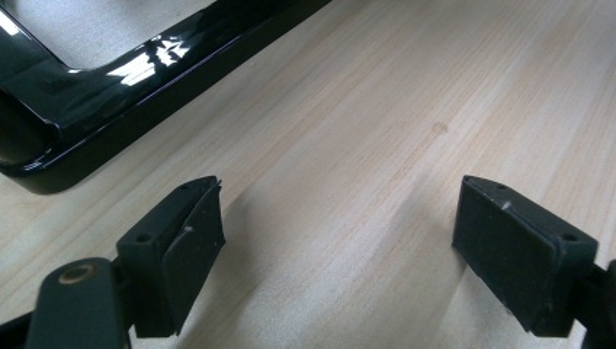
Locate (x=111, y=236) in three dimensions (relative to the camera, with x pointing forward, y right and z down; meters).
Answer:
(0.103, -0.065, 0.020)

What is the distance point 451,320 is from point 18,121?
141 millimetres

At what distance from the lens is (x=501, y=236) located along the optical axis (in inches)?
2.73

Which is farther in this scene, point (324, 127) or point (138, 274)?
point (324, 127)

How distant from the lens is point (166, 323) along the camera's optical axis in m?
0.064

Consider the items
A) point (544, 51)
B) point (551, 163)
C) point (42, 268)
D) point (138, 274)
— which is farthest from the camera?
point (544, 51)

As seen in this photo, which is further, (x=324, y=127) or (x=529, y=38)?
(x=529, y=38)

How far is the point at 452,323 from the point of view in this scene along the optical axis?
0.303 feet

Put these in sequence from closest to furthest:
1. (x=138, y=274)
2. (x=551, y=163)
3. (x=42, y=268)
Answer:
(x=138, y=274), (x=42, y=268), (x=551, y=163)

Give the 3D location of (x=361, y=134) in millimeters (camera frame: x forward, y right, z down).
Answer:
(125, 21, -16)

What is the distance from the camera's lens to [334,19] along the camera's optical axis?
158 millimetres

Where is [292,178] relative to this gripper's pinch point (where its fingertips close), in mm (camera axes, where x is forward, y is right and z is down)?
(1, -15, -6)

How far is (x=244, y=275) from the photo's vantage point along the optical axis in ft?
0.322

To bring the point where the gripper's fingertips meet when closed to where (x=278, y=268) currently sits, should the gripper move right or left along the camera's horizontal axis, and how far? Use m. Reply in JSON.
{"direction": "left", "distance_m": 0.019}

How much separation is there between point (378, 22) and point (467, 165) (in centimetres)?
8.6

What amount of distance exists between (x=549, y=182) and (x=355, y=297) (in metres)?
0.084

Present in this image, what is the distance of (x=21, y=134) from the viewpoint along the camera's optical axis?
9.5cm

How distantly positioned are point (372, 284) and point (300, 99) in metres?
0.078

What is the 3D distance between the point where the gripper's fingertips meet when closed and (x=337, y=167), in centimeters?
1.1

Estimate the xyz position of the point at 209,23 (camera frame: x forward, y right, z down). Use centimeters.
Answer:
(13.5, -4.3, -6.5)

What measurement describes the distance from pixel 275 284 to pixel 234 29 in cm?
10.5

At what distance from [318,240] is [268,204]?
0.071 feet

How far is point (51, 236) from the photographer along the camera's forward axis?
0.103 meters

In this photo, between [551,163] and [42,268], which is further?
[551,163]

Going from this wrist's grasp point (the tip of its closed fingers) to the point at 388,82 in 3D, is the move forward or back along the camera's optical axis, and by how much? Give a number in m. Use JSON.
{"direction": "forward", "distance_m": 0.025}

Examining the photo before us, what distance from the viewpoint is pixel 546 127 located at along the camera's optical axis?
5.02 inches

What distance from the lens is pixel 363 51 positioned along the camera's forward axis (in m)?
0.147
